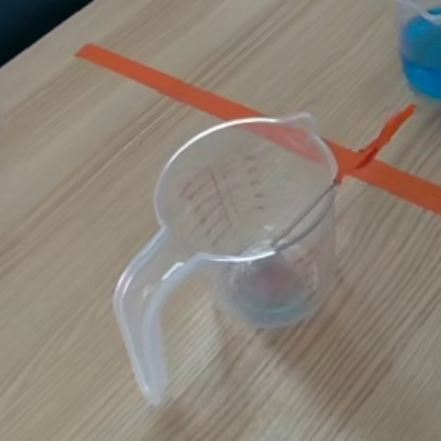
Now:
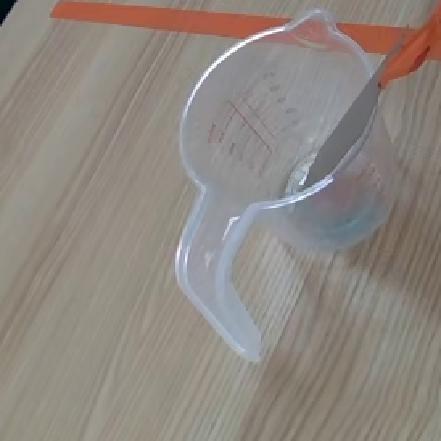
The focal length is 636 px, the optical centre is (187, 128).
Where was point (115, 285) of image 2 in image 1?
[51, 302]
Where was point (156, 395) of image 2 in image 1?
[55, 410]
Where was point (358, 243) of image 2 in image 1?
[280, 328]
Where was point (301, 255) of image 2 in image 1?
[227, 324]
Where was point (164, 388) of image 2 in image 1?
[64, 406]
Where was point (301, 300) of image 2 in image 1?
[214, 363]
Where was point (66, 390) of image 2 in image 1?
out of view
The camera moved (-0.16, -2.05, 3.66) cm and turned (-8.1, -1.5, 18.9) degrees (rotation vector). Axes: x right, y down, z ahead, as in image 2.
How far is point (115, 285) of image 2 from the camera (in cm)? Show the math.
Same point in image 1: (51, 302)
Lens distortion: small
With the camera's turn undone = (51, 302) rotated by (8.1, 1.5, -18.9) degrees = (119, 240)
Parallax in y = 240 - 285 = -45 px
Pixels from centre = 240 - 128 = 112 px
Depth = (focal length × move down - pixels from centre × move ahead) / parallax = (636 × (-2.05) - 112 × 3.66) / (-45) = (-1303.8 - 409.92) / (-45) = -1713.72 / (-45) = 38.1 cm
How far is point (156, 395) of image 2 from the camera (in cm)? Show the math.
Same point in image 1: (55, 410)
Lens distortion: small
With the camera's turn undone = (55, 410) rotated by (8.1, 1.5, -18.9) degrees = (157, 332)
Parallax in y = 332 - 395 = -63 px
Pixels from centre = 332 - 128 = 204 px
Depth = (focal length × move down - pixels from centre × move ahead) / parallax = (636 × (-2.05) - 204 × 3.66) / (-63) = (-1303.8 - 746.64) / (-63) = -2050.44 / (-63) = 32.5 cm
